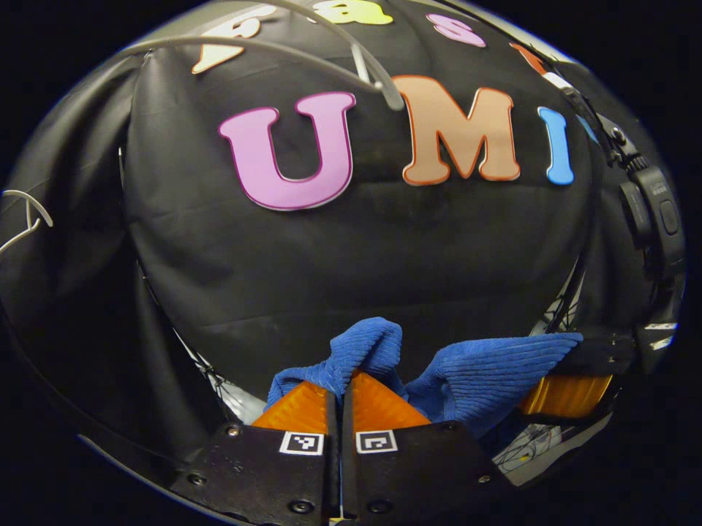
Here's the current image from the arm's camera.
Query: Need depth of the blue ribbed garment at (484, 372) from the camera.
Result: 10.1 centimeters from the camera.
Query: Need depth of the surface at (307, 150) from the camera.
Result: 43.1 centimeters from the camera.
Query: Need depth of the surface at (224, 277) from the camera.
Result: 52.0 centimeters from the camera.
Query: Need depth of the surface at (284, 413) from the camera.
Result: 8.2 centimeters from the camera.
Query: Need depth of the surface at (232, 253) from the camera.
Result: 50.0 centimeters from the camera.
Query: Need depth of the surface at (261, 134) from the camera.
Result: 40.1 centimeters from the camera.
